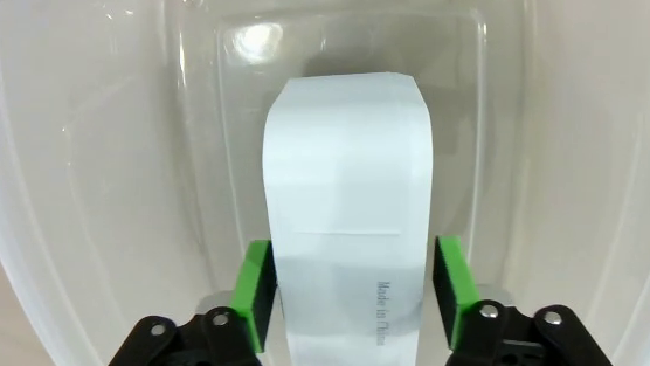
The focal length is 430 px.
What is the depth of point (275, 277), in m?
0.132
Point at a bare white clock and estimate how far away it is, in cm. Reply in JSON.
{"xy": [346, 223], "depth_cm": 11.1}
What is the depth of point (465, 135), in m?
0.188
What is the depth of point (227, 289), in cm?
22.2
